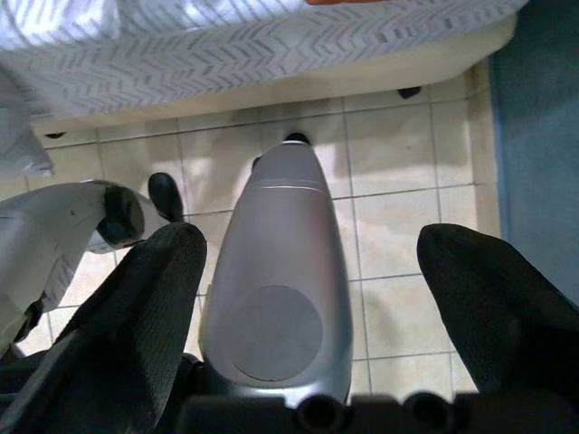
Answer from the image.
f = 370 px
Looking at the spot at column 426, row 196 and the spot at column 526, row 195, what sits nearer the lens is the spot at column 526, row 195.
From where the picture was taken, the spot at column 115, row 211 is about 0.42 m away.
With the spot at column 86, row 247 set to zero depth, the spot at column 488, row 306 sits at -0.30 m.
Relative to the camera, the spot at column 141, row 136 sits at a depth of 0.72 m.
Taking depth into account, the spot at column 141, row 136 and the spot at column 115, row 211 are 0.35 m apart.
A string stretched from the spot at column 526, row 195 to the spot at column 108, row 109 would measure 0.68 m.
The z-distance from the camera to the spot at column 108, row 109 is 0.54 m.
